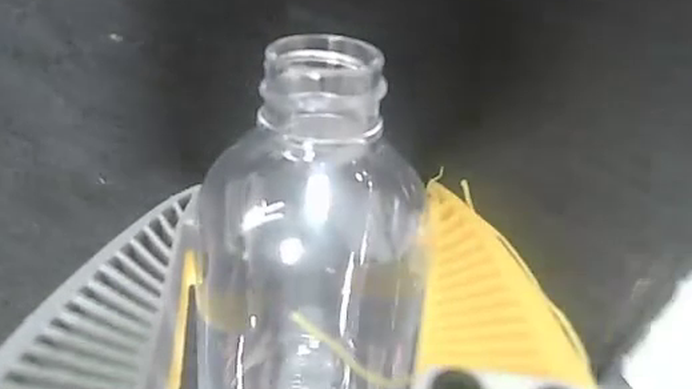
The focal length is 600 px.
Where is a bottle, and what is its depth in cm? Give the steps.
Pixel: (314, 268)
Edge pixels: (199, 241), (420, 241)
Size in pixels = 420 - 199 = 221 px
True size ≈ 4.0 cm
Depth = focal length * true size / size in pixels = 600 * 4.0 / 221 = 10.9 cm
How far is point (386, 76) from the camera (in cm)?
11.8
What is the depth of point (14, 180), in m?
0.120
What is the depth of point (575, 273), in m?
0.151
